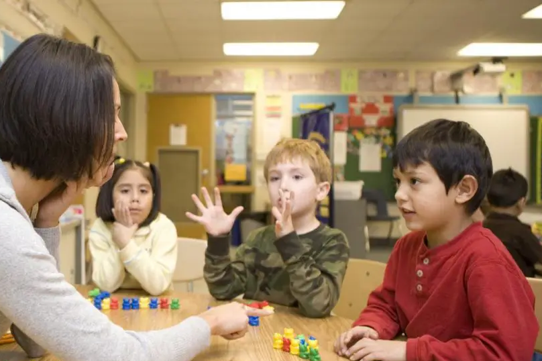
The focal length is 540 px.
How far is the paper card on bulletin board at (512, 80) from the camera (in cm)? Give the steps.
Edge pixels: (511, 69), (511, 94)
Actual span ≈ 31.8 cm
Apparent span = 94 - 69 = 25 px
Distance = focal length * actual span / apparent span = 540 * 31.8 / 25 = 686.9 cm
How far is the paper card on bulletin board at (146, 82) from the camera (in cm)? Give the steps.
Edge pixels: (145, 69), (145, 91)
Actual span ≈ 29.0 cm
Apparent span = 91 - 69 = 22 px
Distance = focal length * actual span / apparent span = 540 * 29.0 / 22 = 711.8 cm
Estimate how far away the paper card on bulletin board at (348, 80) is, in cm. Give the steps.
Edge pixels: (349, 68), (349, 93)
Actual span ≈ 32.4 cm
Apparent span = 93 - 68 = 25 px
Distance = focal length * actual span / apparent span = 540 * 32.4 / 25 = 699.8 cm
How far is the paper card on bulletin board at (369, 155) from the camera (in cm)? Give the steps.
Edge pixels: (370, 143), (370, 172)
Actual span ≈ 37.1 cm
Apparent span = 172 - 143 = 29 px
Distance = focal length * actual span / apparent span = 540 * 37.1 / 29 = 690.8 cm
